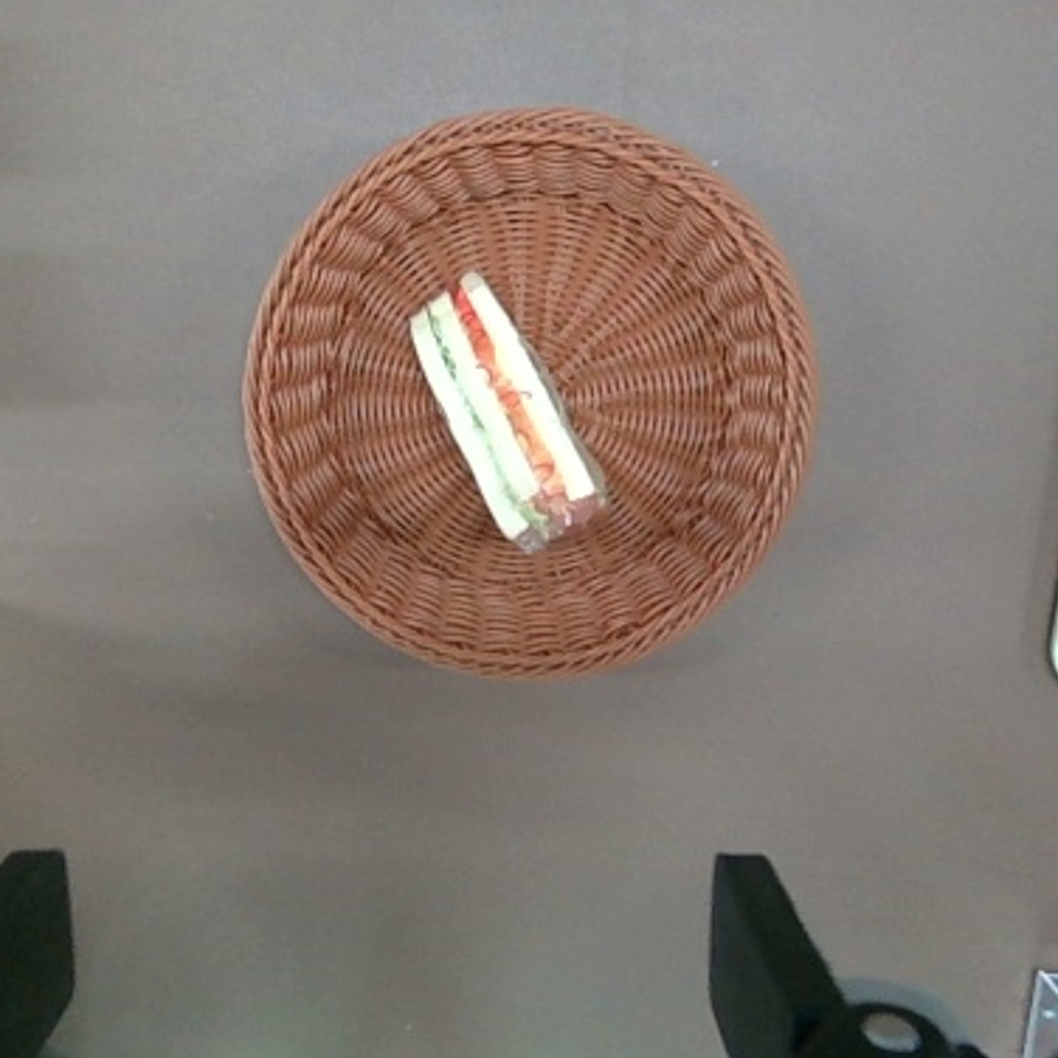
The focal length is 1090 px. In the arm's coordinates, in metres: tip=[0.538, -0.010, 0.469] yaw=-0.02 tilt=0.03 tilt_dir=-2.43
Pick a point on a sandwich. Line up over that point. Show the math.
Sandwich: at (538, 479)
Where the gripper would land: (475, 458)
Error right in the image ≈ 0.032 m
Error up in the image ≈ 0.006 m
Image right, in the arm's axes = (cos(yaw), sin(yaw)) = (cos(-0.02), sin(-0.02)) = (1.000, -0.020)
Image up, in the arm's axes = (-sin(yaw), cos(yaw)) = (0.020, 1.000)
Move = error right × image right + error up × image up = 0.032 × (1.000, -0.020) + 0.006 × (0.020, 1.000) = (0.032, 0.005) m
Goal = tip + move = (0.538, -0.010) + (0.032, 0.005) = (0.570, -0.005) m
Distance to move = √(0.032² + 0.005²) = 0.032 m
Lined up already (within 0.02 m)? 0.032 ≥ 0.02, so no
